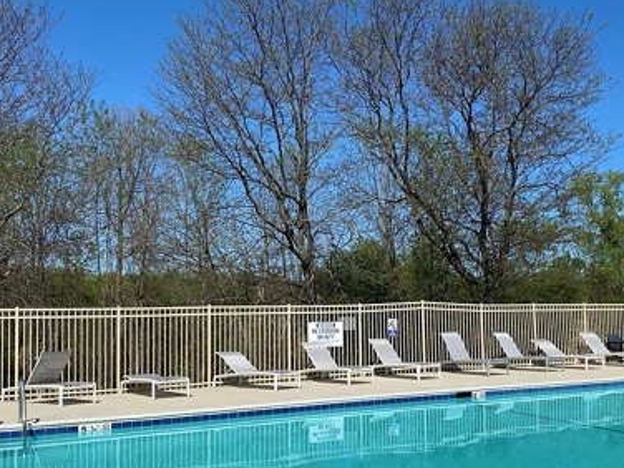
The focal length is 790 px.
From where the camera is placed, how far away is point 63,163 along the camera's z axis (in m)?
20.2

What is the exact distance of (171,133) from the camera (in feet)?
74.5

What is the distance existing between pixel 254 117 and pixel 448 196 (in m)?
6.41

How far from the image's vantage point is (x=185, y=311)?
15.7m

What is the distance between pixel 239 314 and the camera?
16370mm

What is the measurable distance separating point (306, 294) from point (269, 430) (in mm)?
11336

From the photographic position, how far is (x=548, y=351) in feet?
62.4

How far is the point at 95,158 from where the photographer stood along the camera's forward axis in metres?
23.5

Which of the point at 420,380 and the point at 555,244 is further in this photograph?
the point at 555,244

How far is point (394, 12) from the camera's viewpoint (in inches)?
934

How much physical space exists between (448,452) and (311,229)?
13.4 m

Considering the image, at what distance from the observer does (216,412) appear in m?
11.8

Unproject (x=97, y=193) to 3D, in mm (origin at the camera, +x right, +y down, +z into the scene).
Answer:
(-6179, -1148, 23288)

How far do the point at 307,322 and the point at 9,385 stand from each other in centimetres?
614

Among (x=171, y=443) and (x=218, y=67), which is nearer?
(x=171, y=443)

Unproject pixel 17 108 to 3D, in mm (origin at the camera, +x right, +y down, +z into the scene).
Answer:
(-5804, -2454, 16180)

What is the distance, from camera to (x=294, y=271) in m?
23.1

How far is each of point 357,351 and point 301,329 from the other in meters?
1.50

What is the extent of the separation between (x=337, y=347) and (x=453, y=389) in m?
4.06

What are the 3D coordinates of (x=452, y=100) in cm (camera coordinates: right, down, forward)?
(419, -398, 2357)

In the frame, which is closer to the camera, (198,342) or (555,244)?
(198,342)

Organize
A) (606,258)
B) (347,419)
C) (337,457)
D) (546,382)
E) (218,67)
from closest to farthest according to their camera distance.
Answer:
(337,457) → (347,419) → (546,382) → (218,67) → (606,258)

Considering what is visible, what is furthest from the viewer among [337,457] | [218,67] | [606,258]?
[606,258]
